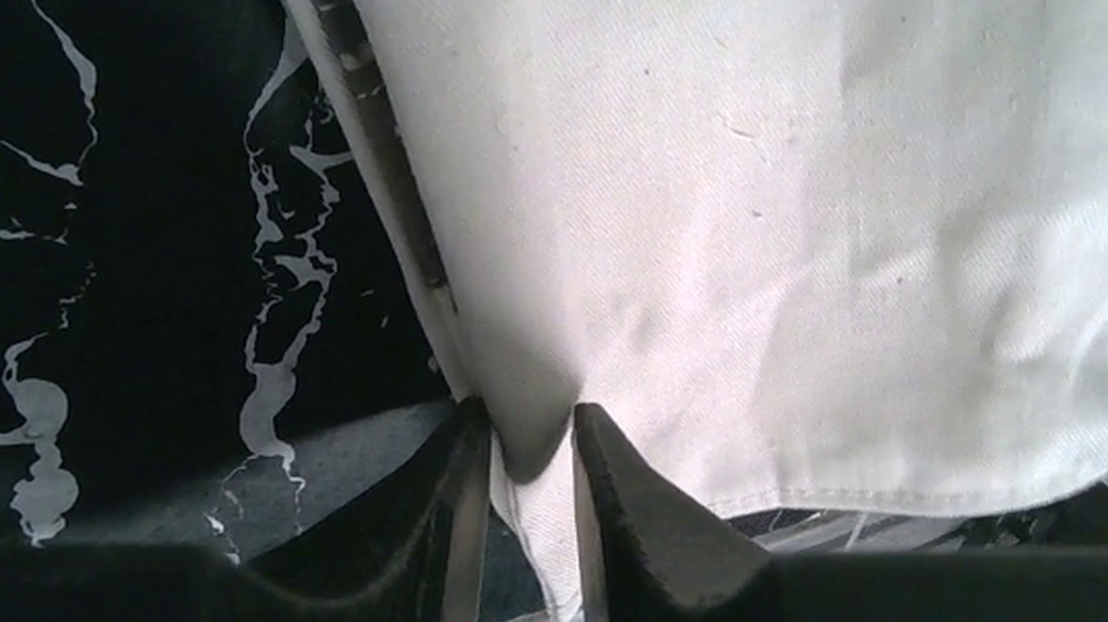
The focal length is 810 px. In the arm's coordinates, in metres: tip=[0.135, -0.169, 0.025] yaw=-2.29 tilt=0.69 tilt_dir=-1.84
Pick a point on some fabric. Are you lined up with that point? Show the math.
Fabric: at (790, 110)
Spot straight below the gripper: (530, 416)
Error right in the picture ≈ 0.047 m
Error up in the picture ≈ 0.051 m
Picture right, in the arm's axes = (cos(yaw), sin(yaw)) = (cos(-2.29), sin(-2.29)) = (-0.659, -0.752)
Picture up, in the arm's axes = (-sin(yaw), cos(yaw)) = (0.752, -0.659)
Move = error right × picture right + error up × picture up = 0.047 × (-0.659, -0.752) + 0.051 × (0.752, -0.659) = (0.007, -0.069) m
New position = tip + move = (0.135, -0.169) + (0.007, -0.069) = (0.142, -0.238) m
Distance to move = √(0.007² + (-0.069)²) = 0.069 m
Lined up (within 0.02 m)? 0.069 ≥ 0.02, so no
